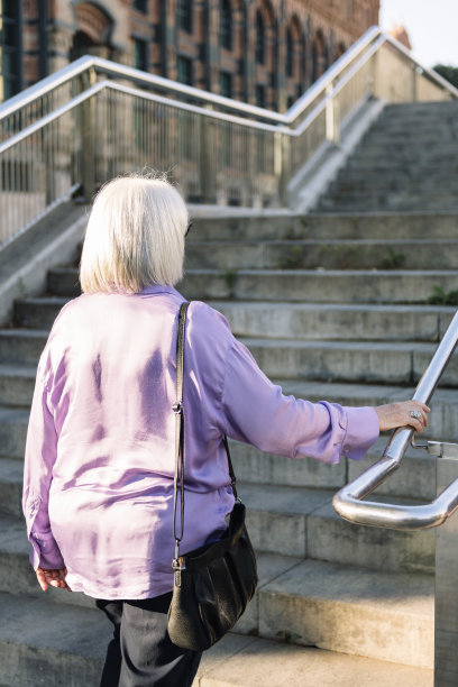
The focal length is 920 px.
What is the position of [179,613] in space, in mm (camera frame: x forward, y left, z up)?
(2195, 119, -645)

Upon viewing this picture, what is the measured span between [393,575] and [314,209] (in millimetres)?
7337

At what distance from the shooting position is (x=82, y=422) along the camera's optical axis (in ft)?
7.54

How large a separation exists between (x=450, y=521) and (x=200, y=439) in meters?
0.72

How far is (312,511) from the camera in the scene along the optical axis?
4.04 m

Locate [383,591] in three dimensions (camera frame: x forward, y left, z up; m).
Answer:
(3.58, -0.60, -0.96)

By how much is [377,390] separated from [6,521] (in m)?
2.08

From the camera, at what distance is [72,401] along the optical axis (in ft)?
7.61

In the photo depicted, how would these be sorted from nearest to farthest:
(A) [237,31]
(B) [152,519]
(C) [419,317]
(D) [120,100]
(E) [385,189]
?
(B) [152,519]
(C) [419,317]
(D) [120,100]
(E) [385,189]
(A) [237,31]

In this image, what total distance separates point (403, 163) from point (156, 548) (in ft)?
33.1

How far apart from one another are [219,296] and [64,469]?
448 centimetres

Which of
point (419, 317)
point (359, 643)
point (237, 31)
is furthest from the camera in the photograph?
point (237, 31)

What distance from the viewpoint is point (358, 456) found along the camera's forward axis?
7.82ft

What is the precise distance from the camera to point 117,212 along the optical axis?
7.32 feet

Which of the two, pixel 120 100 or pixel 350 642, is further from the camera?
pixel 120 100

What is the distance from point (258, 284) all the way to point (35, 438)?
432 centimetres

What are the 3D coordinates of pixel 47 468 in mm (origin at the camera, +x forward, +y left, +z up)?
(2453, 484, -334)

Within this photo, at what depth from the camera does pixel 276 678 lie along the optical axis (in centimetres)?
325

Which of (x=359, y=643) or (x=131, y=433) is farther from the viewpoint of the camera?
(x=359, y=643)

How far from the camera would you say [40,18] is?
61.0 ft

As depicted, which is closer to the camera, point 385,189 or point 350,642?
point 350,642

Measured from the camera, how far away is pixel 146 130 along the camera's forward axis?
8570 mm

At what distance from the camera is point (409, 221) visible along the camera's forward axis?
23.3ft
